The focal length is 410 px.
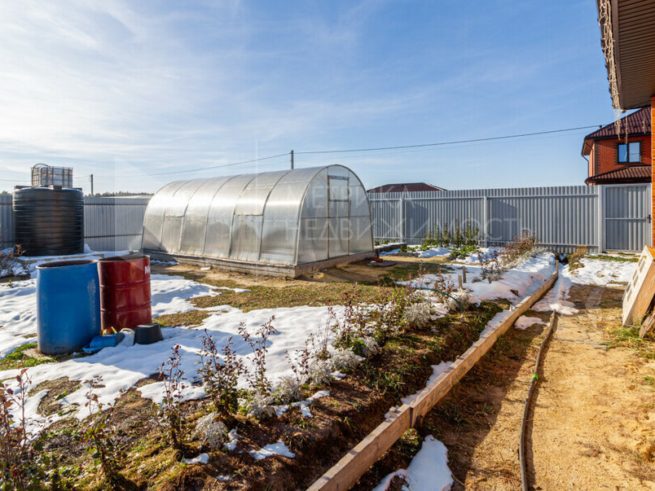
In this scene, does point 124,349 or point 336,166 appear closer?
point 124,349

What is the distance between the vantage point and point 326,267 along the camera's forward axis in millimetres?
12117

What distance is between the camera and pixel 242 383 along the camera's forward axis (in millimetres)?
4073

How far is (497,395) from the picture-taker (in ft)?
15.0

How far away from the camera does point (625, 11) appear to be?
4.15m

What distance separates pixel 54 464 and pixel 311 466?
184cm

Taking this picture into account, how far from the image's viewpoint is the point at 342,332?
499cm

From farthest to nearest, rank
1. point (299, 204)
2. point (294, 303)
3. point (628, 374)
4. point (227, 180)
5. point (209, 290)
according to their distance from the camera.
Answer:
1. point (227, 180)
2. point (299, 204)
3. point (209, 290)
4. point (294, 303)
5. point (628, 374)

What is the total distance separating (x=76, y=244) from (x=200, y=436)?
16321mm

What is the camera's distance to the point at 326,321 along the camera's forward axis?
6313mm

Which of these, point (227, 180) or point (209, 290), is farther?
point (227, 180)

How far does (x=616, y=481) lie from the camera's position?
3.09 metres

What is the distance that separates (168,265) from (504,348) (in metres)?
11.2

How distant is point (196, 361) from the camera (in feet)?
14.9

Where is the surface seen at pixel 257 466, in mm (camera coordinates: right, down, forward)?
(-480, 1504, 2759)

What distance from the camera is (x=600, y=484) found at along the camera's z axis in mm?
3071

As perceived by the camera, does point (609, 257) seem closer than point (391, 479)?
No

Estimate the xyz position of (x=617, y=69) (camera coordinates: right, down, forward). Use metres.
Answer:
(4.27, -2.59, 6.03)

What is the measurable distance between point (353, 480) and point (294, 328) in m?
3.24

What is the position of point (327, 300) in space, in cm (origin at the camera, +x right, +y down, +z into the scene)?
(0, 108, 807)

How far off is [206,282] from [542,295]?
8104mm

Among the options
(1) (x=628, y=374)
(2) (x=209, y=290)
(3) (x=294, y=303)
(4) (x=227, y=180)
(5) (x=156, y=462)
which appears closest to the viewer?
(5) (x=156, y=462)

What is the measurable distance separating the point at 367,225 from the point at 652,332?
9.19 metres
